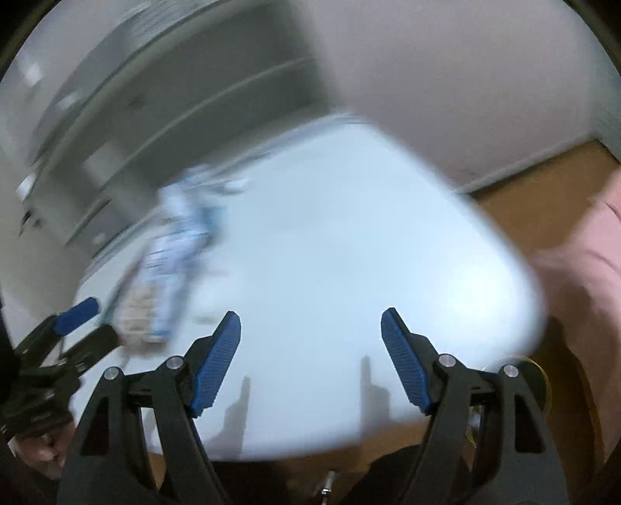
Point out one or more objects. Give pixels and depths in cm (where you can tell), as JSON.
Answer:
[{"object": "wrappers", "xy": [170, 249], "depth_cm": 22.5}, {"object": "trash bin", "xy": [543, 385]}]

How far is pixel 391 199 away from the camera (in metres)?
0.217

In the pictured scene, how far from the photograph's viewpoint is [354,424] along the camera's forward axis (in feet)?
0.405

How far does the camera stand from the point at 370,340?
0.504 ft

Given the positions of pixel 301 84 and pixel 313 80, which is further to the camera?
pixel 301 84

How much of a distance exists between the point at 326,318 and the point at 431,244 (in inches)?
4.04

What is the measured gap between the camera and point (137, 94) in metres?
0.319

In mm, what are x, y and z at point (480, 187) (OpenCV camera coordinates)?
(816, -335, 904)

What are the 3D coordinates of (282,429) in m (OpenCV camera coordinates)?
(-0.020, 0.120, 0.134)

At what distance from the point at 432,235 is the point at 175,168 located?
56.9cm

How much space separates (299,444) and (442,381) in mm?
117

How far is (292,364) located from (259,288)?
7.7 cm

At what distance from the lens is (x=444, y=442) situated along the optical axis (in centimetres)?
3.8

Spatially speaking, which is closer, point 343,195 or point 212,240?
point 343,195

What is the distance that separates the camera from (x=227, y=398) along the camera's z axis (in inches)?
6.23

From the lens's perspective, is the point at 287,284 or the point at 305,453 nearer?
the point at 305,453

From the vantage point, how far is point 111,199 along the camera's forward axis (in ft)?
1.173

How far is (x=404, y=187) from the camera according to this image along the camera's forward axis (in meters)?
0.221
